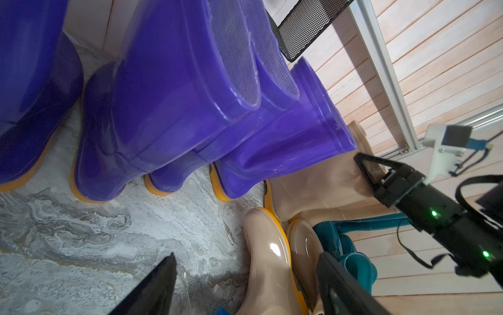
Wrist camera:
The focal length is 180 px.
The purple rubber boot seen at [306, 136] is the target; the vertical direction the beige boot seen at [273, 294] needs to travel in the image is up.
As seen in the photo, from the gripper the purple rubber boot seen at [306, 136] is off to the right.
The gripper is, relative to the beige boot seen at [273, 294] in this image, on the left.
